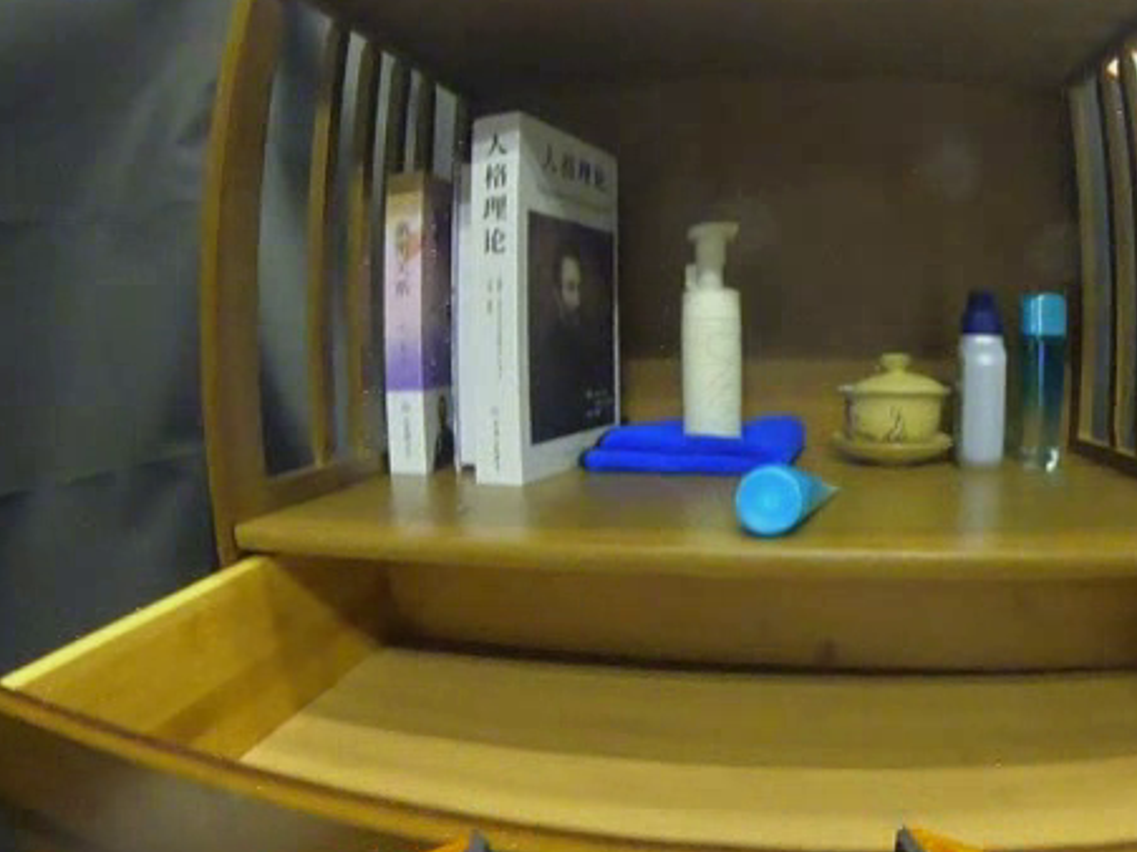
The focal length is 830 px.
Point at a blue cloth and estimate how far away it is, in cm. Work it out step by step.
Location: (644, 444)
Opposite edges: (585, 454), (802, 443)
Span in pixels = sqrt((802 - 585)**2 + (454 - 443)**2) = 217 px
Physical span ~ 14.6 cm
Distance from the camera = focal length * physical span / span in pixels = 830 * 14.6 / 217 = 55.8 cm
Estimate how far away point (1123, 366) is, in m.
0.536
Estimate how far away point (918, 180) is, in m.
0.628
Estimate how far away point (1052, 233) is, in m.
0.620
